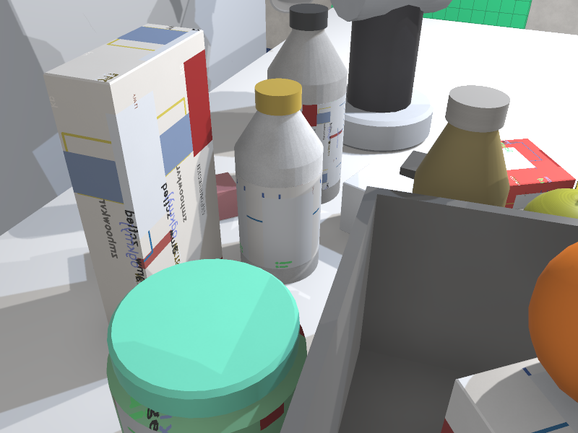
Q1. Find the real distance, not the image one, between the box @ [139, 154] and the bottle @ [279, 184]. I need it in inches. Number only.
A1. 4.1

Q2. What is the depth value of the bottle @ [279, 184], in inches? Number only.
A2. 13.9

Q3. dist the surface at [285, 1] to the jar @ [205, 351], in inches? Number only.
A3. 26.5

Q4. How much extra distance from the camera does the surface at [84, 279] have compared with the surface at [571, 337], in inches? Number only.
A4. 8.3

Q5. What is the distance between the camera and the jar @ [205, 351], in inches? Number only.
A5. 8.3

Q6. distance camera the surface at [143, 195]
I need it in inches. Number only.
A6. 11.2

